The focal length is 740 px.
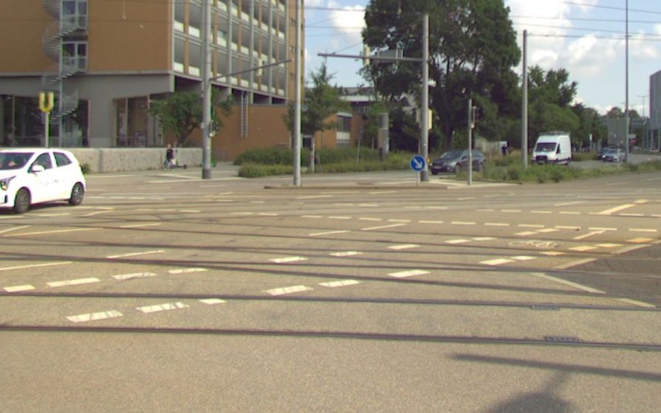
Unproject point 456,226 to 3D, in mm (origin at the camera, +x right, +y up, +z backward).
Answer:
(2498, -378, -14669)

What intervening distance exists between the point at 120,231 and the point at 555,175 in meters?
23.9

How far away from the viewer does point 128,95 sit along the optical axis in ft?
210

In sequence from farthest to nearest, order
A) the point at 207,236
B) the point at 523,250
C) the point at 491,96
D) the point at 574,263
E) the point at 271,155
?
the point at 491,96 > the point at 271,155 > the point at 207,236 > the point at 523,250 > the point at 574,263

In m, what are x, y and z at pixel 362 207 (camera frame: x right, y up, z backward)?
(0.83, -0.02, -18.86)

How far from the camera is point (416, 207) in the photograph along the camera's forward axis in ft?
61.8

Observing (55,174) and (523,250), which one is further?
(55,174)

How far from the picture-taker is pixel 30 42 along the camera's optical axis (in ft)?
215

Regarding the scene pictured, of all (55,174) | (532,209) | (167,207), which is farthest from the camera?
(167,207)

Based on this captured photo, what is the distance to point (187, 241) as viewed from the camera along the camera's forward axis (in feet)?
41.2

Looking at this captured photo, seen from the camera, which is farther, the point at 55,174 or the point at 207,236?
the point at 55,174

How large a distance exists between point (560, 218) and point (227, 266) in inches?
351

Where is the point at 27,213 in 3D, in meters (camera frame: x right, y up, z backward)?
(-7.02, -0.13, -17.71)

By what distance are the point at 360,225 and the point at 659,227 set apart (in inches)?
228

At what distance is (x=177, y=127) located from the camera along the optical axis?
6061 centimetres

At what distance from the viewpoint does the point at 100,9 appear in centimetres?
6367

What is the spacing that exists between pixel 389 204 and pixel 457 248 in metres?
8.91

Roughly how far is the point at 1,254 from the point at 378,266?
5.52 meters

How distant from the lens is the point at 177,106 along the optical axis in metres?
61.8

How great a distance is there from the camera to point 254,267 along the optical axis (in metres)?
9.78

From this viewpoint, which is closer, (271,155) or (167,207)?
(167,207)

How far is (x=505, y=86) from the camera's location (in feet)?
242

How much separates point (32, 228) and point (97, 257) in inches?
190
